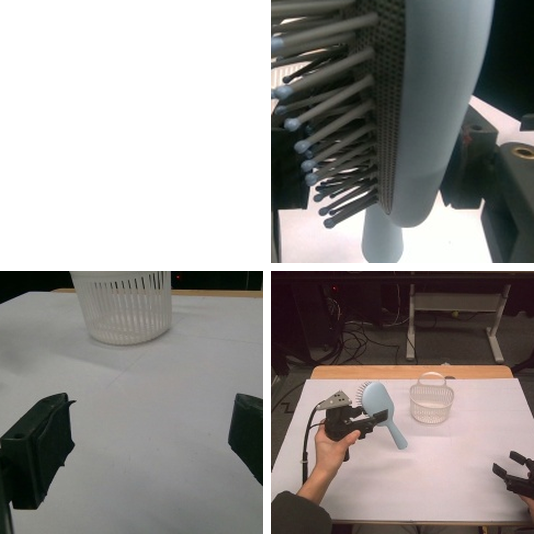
> Is it more than 10 cm from the camera to the hairbrush located at 443,87?
Nope.
> Is it more than 3.2 cm from the camera to the surface at 282,167?
Yep.
> In terms of distance to the camera, which is greater: the surface at 483,175 or the surface at 443,125?
The surface at 483,175.
> Which one is farther, camera-wise: the surface at 335,69 or the surface at 465,190?
The surface at 465,190.
> Distance of the hairbrush located at 443,87 relative to the surface at 443,125?
1.1 cm.
> Tell me how far into the scene the surface at 515,199 sits, measured from the camera.
7.2 cm.
> Is the surface at 504,237 more distant from the camera than 6.3 cm?
Yep.
